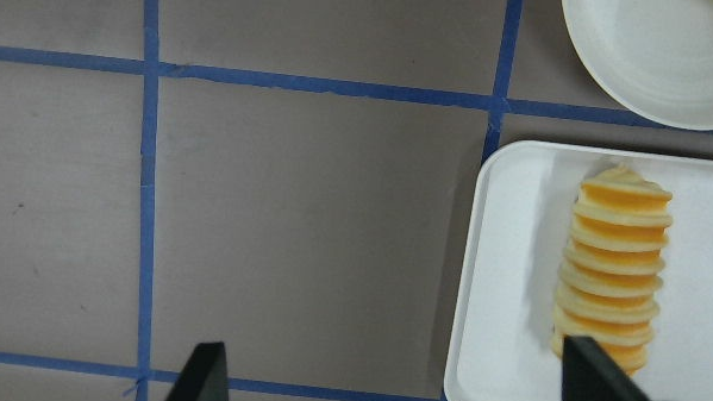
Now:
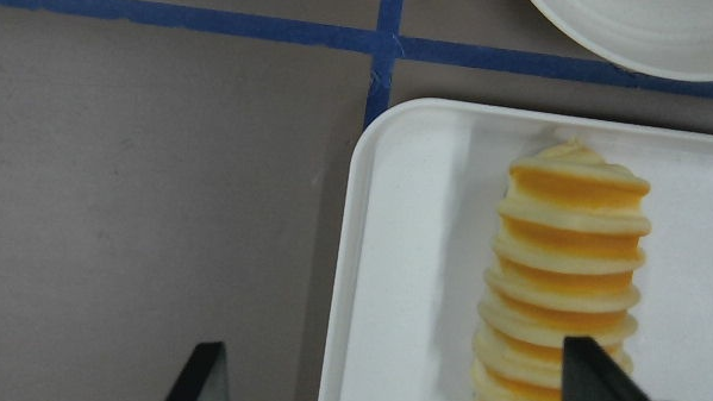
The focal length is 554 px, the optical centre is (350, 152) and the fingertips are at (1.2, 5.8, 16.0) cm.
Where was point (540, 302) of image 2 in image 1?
[600, 269]
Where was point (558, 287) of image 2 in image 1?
[612, 259]
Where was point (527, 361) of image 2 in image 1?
[592, 305]
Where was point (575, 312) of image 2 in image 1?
[623, 275]
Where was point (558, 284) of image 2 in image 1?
[612, 258]
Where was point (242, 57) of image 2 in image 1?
[404, 115]
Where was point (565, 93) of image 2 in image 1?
[617, 133]
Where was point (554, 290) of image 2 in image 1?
[609, 262]
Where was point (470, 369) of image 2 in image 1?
[552, 312]
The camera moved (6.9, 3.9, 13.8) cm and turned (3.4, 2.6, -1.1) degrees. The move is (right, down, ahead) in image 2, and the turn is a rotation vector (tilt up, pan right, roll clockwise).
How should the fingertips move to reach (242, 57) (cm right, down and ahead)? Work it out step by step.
In image 1: (404, 115)
Lens distortion: small
Without the rotation = (404, 115) rotated by (-3.4, -2.6, 1.1) degrees = (379, 149)
Parallax in x = 379 - 242 = 137 px
Pixels from centre = 379 - 350 = 29 px
Depth = (focal length · move right - pixels from centre · move ahead) / parallax = (554 · 6.9 - 29 · 13.8) / 137 = (3822.6 - 400.2) / 137 = 3422.4 / 137 = 25.0 cm
Right of the camera = (x - centre x) · depth / focal length = (242 - 350) · 25.0 / 554 = -4.9 cm
Down from the camera = (y - centre y) · depth / focal length = (57 - 152) · 25.0 / 554 = -4.3 cm
From the fingertips = (right, down, depth) - fingertips = (-4.9, -4.3, 25.0) - (1.2, 5.8, 16.0) = (-6.1, -10.1, 9.0) cm
Is that point where the fingertips would close? no
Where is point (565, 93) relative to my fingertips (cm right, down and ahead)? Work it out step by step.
In image 1: (617, 133)
Lens distortion: small
Without the rotation = (617, 133) rotated by (-3.4, -2.6, 1.1) degrees = (587, 171)
Parallax in y = 171 - 93 = 78 px
Pixels from centre = 171 - 152 = 19 px
Depth = (focal length · move down - pixels from centre · move ahead) / parallax = (554 · 3.9 - 19 · 13.8) / 78 = (2160.6 - 262.2) / 78 = 1898.4 / 78 = 24.3 cm
Right of the camera = (x - centre x) · depth / focal length = (565 - 350) · 24.3 / 554 = 9.4 cm
Down from the camera = (y - centre y) · depth / focal length = (93 - 152) · 24.3 / 554 = -2.6 cm
From the fingertips = (right, down, depth) - fingertips = (9.4, -2.6, 24.3) - (1.2, 5.8, 16.0) = (8.2, -8.4, 8.3) cm
Is that point where the fingertips would close? no
